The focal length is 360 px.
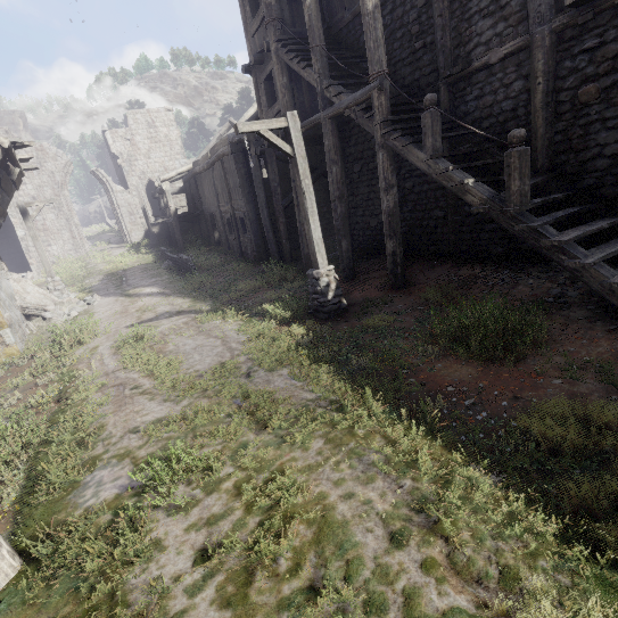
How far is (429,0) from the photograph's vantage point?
9.61 m

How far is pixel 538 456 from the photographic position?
3.78 metres

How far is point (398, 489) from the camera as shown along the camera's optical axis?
3.60 m

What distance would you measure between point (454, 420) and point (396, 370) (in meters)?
1.57

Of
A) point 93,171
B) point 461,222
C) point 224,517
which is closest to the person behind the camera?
point 224,517

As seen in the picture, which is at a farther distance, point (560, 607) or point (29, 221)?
point (29, 221)

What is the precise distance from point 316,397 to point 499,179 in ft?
20.0

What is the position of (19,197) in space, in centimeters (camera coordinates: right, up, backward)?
(-2337, 897, -2935)

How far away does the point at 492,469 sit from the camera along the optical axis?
152 inches

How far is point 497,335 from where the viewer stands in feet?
19.6

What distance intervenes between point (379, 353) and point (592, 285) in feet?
12.0

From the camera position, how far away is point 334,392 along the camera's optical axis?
5807mm

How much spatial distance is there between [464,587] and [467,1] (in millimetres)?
11388

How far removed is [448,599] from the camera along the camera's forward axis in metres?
2.65

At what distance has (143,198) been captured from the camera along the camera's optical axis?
34.2 m

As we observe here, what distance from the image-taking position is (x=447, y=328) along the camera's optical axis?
666 centimetres

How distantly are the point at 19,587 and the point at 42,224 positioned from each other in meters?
34.5

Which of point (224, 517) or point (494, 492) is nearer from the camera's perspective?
point (494, 492)

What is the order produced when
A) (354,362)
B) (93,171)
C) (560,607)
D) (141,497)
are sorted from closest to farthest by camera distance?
(560,607), (141,497), (354,362), (93,171)

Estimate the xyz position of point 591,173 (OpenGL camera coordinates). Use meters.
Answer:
(5.78, 2.76, -7.69)

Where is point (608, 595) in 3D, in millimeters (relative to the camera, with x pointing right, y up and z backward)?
(2087, -2003, -2508)

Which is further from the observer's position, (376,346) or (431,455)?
(376,346)

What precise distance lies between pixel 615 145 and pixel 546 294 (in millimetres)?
3034
